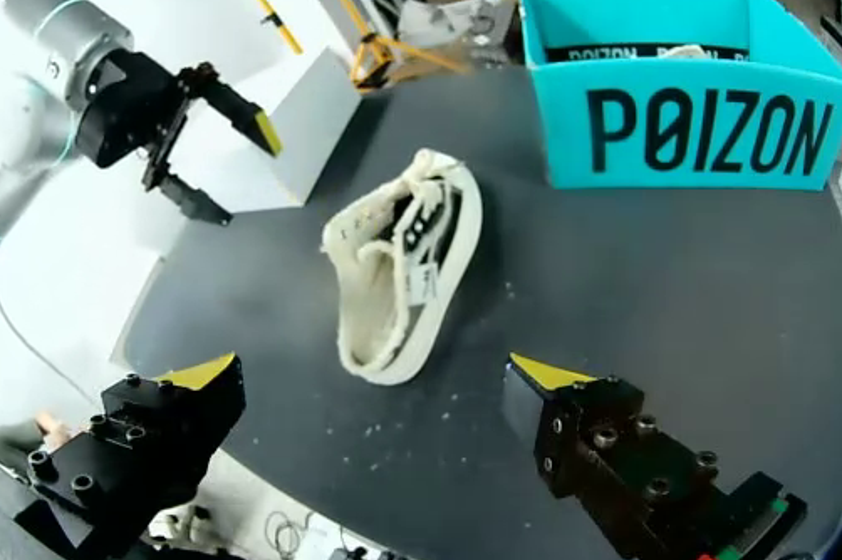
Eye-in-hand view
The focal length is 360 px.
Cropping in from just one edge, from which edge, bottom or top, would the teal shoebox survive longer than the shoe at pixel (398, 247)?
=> bottom
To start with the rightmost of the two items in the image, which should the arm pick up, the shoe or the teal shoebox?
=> the teal shoebox
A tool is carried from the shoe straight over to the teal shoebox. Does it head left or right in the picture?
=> right
